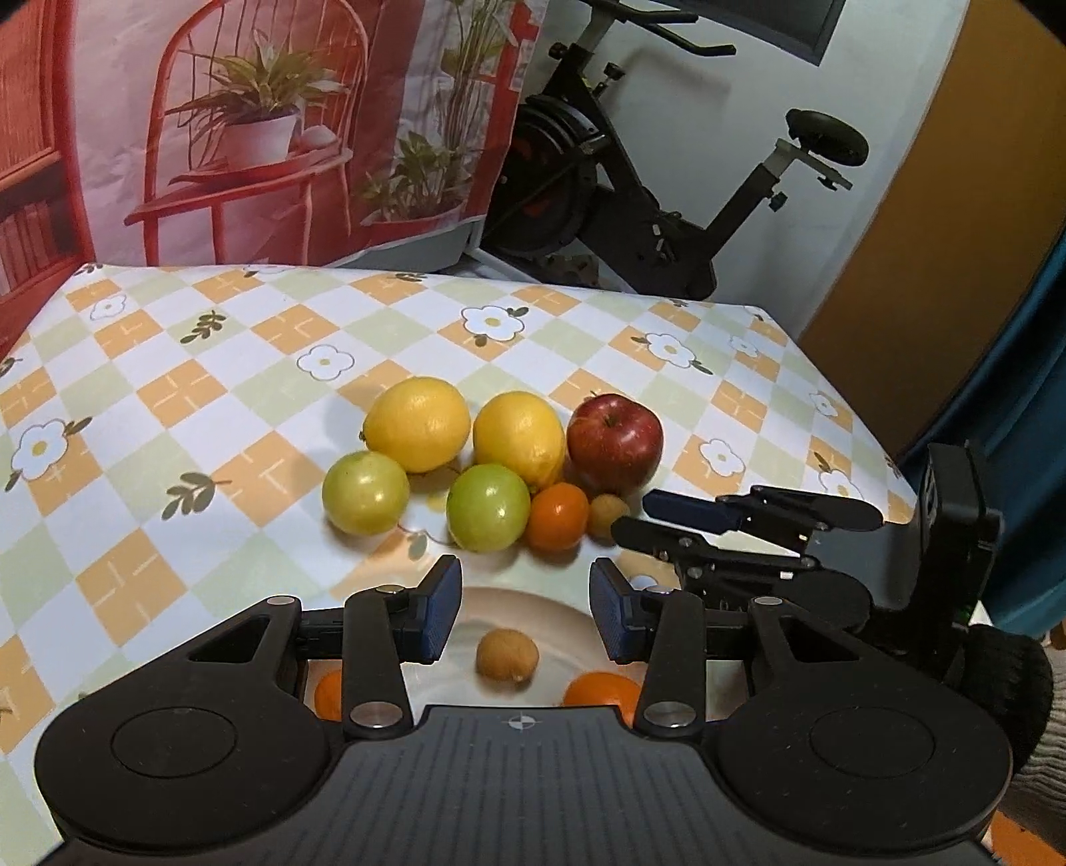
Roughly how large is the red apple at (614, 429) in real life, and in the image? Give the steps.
Actual span ≈ 6.4 cm
Opposite edges: (614, 394), (614, 495)
Span in pixels = 495 - 394 = 101 px
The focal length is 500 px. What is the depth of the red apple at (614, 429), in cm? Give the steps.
Distance from the camera = focal length × actual span / span in pixels = 500 × 6.4 / 101 = 31.7 cm
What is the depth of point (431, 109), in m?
0.870
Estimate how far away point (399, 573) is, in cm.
25.7
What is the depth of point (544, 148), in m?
1.164
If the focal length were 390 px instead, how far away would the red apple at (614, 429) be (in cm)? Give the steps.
Distance from the camera = focal length × actual span / span in pixels = 390 × 6.4 / 101 = 24.7 cm
